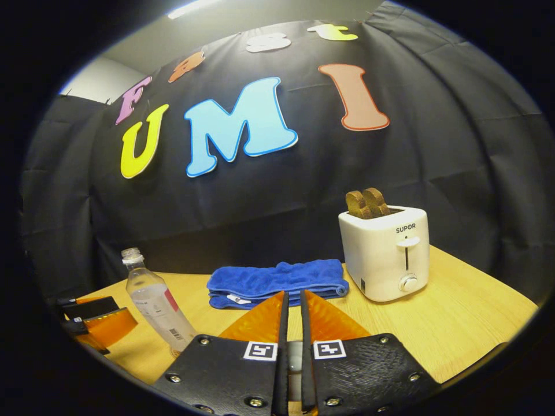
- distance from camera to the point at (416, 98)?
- I'd say 378 mm.
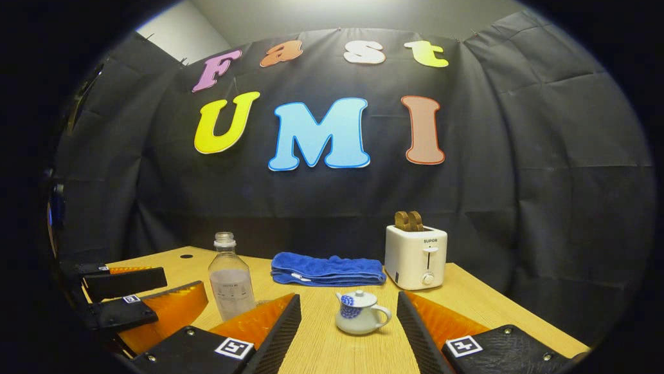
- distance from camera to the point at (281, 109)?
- I'd say 754 mm.
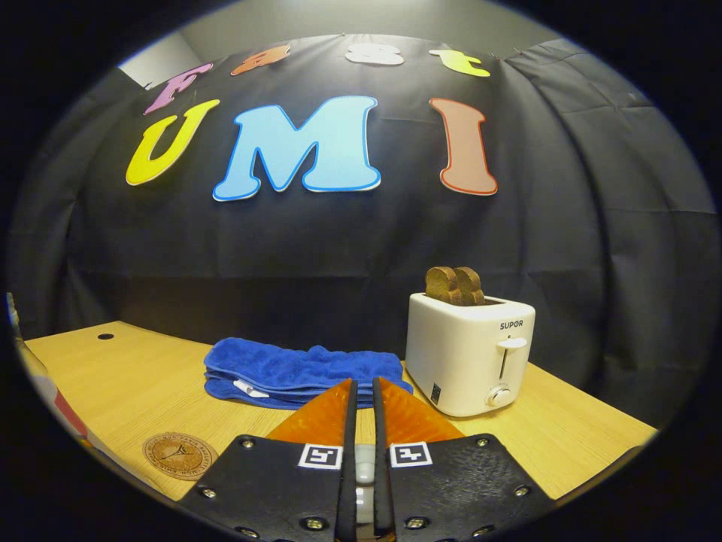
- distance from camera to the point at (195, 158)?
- I'd say 427 mm.
